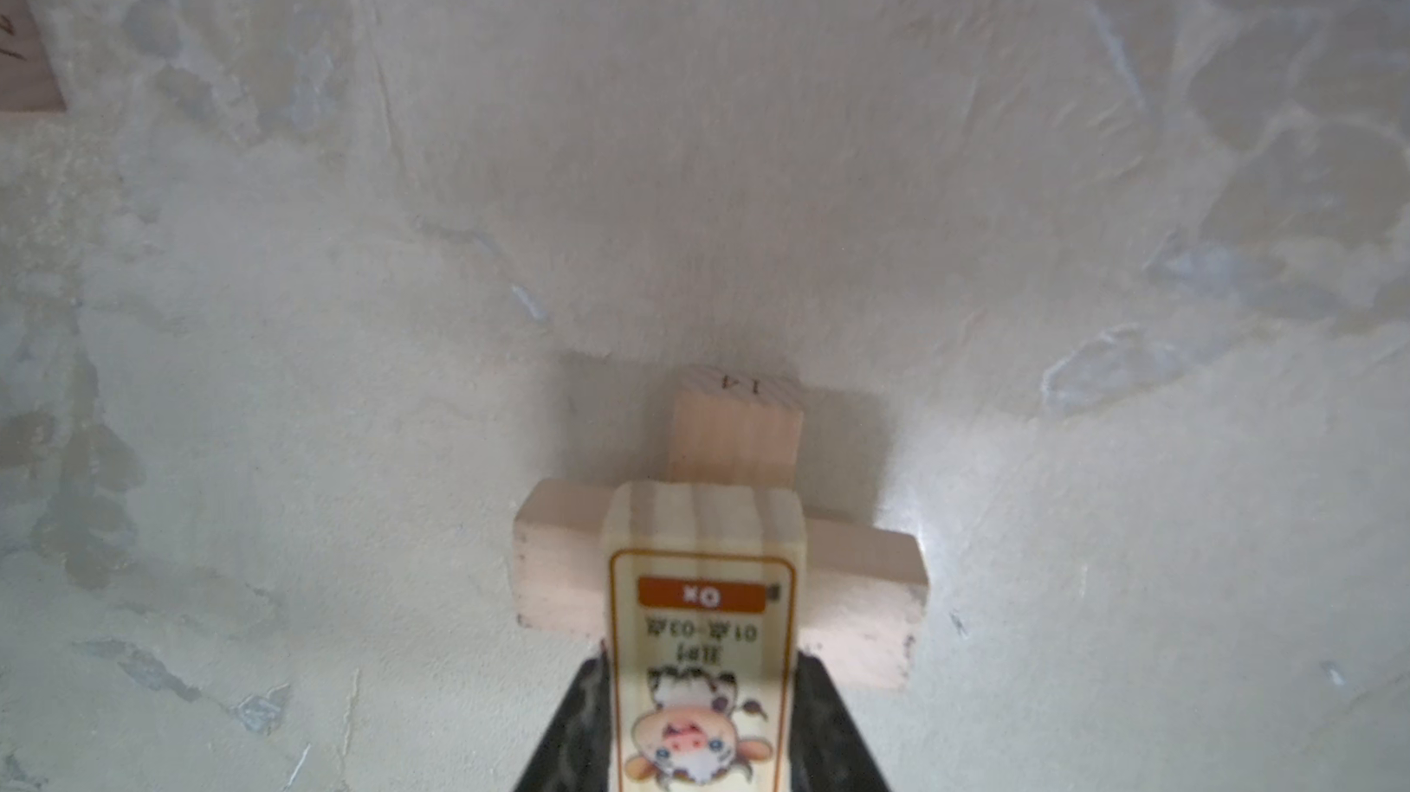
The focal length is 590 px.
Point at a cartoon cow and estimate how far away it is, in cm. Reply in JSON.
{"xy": [666, 737], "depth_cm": 7.5}
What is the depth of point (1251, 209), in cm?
10.1
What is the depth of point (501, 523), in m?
0.144
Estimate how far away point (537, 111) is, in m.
0.112
